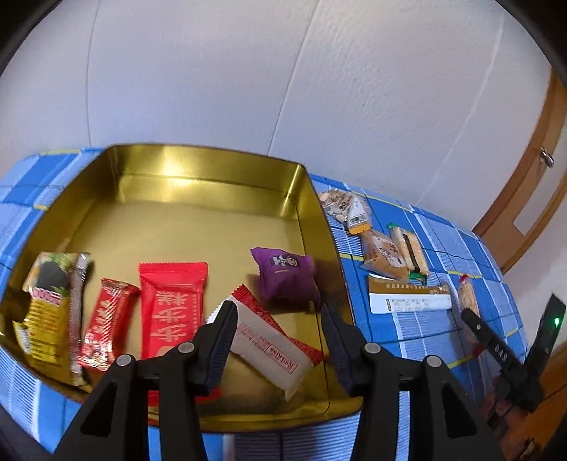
Prompt: farther from camera: pixel x=287, y=167 or pixel x=216, y=349? Reply in plain English.
Response: Looks like pixel x=287, y=167.

Prompt: How far does the camera sit from pixel x=453, y=224? Reply in plain English.
Response: About 17.9 inches from the camera.

Prompt: What distance separates pixel x=145, y=227 from the camera? Reply in plain English.
Response: Approximately 7.9 inches.

Prompt: How far back from the lens is pixel x=181, y=350? Reply in plain English.
Response: Looks like 2.8 inches.

Prompt: How far away does pixel x=325, y=65 sit from the point where this was shot? Reply in plain English.
Response: It's about 10.0 inches away.

Prompt: Taking 4 inches as the threshold, is pixel x=374, y=367 beyond it from the camera? Yes or no?
Response: No

Prompt: how far away is pixel x=374, y=367 from pixel x=453, y=224
Reply in plain English.
Response: About 23.6 inches, straight-line.

